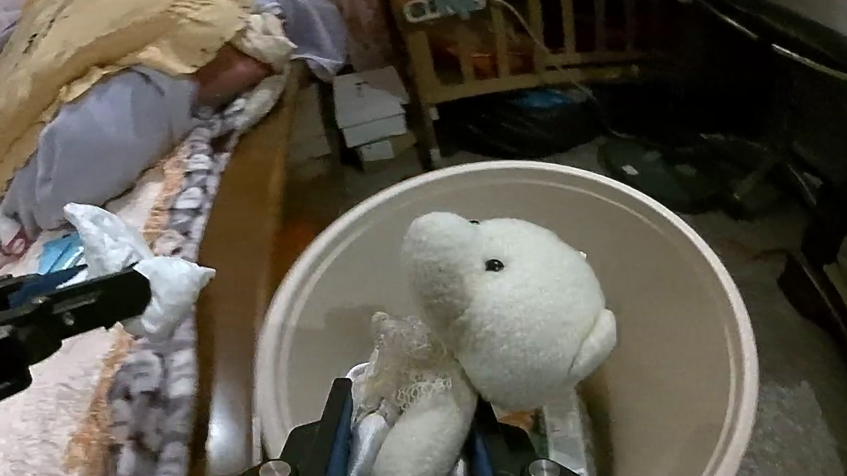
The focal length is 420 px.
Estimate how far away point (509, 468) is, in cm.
7.9
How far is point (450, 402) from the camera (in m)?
0.096
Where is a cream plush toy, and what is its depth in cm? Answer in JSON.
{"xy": [516, 318], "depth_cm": 8.8}
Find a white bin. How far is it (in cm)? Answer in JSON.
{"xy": [651, 257], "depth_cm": 24.0}
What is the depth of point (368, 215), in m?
0.274
